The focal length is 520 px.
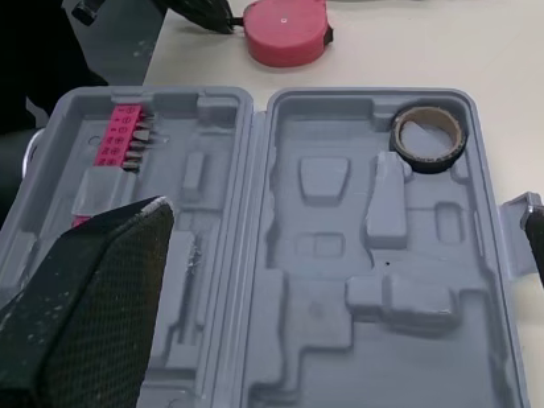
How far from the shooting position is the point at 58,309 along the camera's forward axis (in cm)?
6.3

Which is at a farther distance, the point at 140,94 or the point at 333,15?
the point at 333,15

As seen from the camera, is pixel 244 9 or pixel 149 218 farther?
pixel 244 9

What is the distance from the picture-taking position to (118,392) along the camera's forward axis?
0.247ft

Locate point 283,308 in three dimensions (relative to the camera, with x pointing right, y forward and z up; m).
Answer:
(0.005, 0.241, -0.048)

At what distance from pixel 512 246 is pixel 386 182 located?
0.227 feet

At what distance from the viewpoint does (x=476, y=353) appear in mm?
222

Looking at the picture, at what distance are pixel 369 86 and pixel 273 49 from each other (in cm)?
6.6

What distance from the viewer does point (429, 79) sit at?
0.320 meters

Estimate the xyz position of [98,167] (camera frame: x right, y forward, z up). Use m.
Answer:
(-0.095, 0.290, 0.020)

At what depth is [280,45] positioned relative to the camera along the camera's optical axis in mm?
329

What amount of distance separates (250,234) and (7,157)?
0.660 ft

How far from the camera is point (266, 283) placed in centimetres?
24.6

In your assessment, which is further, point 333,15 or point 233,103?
point 333,15

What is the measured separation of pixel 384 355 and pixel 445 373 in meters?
0.027

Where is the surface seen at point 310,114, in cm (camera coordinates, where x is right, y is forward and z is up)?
(2.3, 30.5, 5.3)

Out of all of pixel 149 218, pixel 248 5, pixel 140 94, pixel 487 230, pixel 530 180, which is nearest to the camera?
pixel 149 218

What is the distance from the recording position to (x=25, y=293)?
0.217 ft

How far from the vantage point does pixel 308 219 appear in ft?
0.877

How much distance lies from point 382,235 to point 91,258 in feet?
0.634

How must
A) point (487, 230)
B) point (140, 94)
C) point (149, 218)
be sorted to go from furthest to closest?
point (140, 94)
point (487, 230)
point (149, 218)

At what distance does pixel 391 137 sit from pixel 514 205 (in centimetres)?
7.7

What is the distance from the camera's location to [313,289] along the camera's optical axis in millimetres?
245
